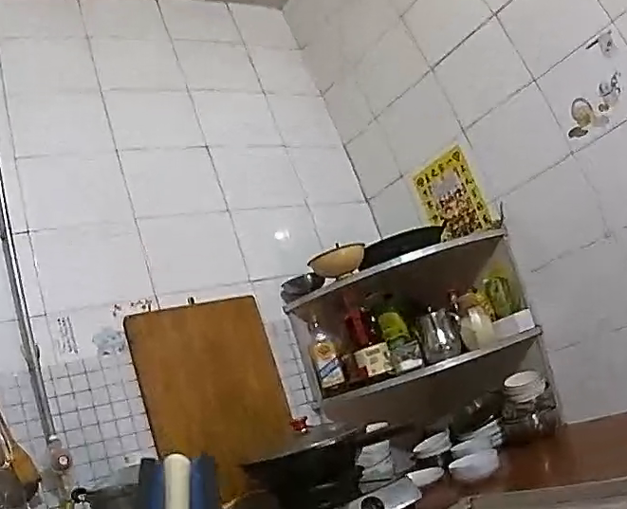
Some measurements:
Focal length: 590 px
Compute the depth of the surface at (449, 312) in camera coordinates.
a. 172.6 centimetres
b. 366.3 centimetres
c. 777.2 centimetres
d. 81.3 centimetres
a
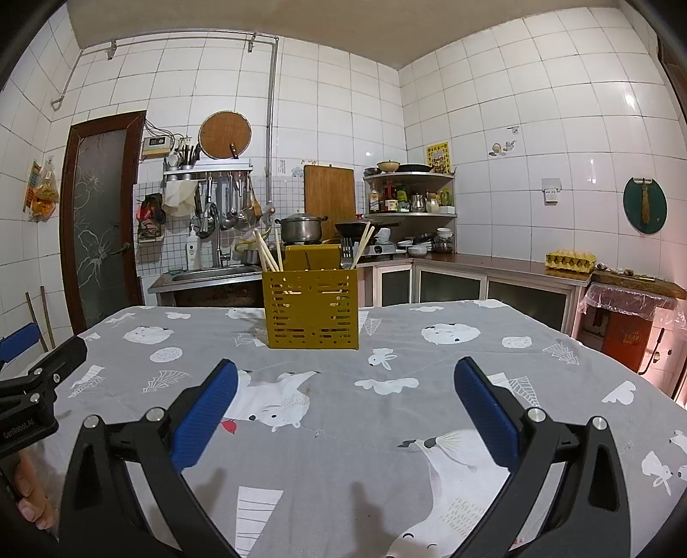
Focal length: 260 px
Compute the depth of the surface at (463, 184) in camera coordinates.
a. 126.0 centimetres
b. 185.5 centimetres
b
